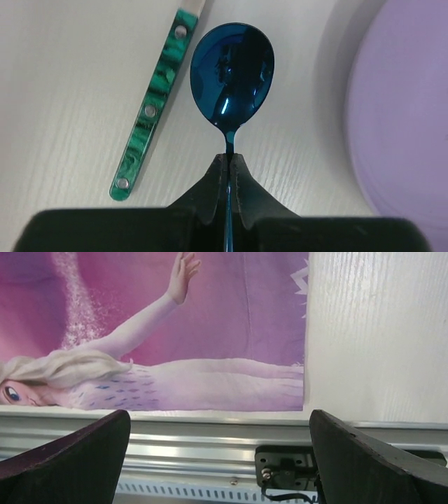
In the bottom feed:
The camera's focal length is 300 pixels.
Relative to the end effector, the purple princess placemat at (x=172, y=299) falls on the left.
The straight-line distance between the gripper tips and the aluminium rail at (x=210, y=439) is 22.2 centimeters.
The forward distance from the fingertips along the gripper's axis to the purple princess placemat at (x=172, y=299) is 13.2 centimeters.
